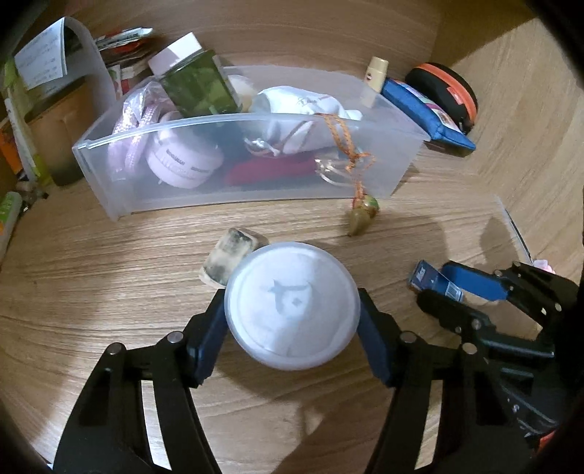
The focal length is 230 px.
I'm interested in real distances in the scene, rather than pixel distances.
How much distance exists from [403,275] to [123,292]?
197mm

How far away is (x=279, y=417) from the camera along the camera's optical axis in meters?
0.089

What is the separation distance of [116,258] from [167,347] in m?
0.108

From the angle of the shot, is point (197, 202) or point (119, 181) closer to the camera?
point (119, 181)

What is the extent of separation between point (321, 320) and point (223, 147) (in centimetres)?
11.1

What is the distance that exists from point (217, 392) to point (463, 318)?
0.476ft

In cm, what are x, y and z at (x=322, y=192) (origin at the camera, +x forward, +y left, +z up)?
(17.8, -2.5, 3.5)

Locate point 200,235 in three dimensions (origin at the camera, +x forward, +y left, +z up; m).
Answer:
(0.150, 0.065, 0.000)

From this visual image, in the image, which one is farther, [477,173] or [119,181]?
[477,173]

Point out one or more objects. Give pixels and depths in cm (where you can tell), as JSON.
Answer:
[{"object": "small gourd charm", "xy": [361, 215], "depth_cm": 16.2}, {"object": "clear plastic bin", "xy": [234, 190]}, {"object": "round white lidded tub", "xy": [290, 305], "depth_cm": 9.9}, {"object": "dirty white block", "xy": [228, 261], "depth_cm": 13.0}]

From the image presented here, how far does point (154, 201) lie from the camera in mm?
149

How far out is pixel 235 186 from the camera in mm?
157

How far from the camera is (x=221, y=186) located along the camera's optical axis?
6.07 inches

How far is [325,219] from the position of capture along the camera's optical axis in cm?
17.3

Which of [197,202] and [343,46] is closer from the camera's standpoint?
[197,202]

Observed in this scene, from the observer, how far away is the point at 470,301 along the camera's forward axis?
5.48 inches

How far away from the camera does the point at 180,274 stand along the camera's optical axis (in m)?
0.131

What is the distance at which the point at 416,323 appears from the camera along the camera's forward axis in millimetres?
128
